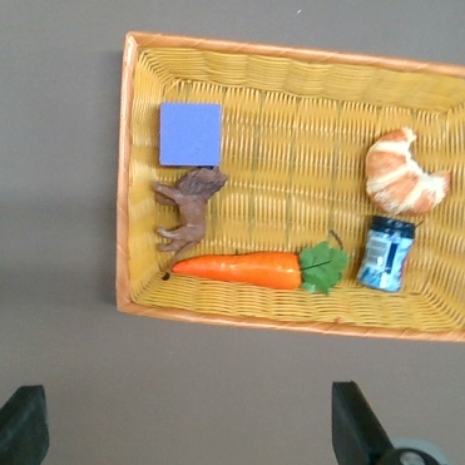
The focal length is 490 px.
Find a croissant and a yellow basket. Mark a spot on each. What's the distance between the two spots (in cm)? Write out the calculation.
Croissant: pixel (400, 187), depth ≈ 51.4 cm
Yellow basket: pixel (305, 110), depth ≈ 54.5 cm
Gap in the image plane ≈ 13.0 cm
Depth gap = 54.5 − 51.4 = 3.1 cm
Total distance = √(gap in the image plane² + depth gap²) = √(13.0² + 3.1²) = 13.4 cm
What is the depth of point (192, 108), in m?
0.477
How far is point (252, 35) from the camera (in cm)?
53.4
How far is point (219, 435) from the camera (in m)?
0.583
